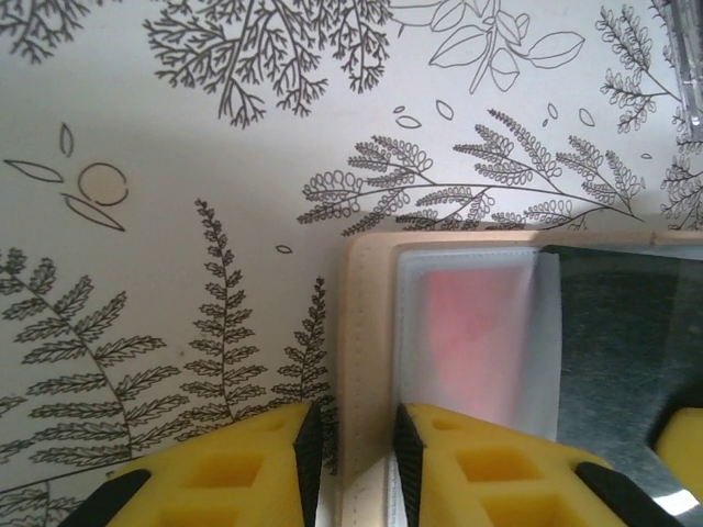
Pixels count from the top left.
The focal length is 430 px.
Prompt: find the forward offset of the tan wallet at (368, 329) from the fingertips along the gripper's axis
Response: Approx. 0.009m.

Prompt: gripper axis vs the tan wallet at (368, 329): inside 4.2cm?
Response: Yep

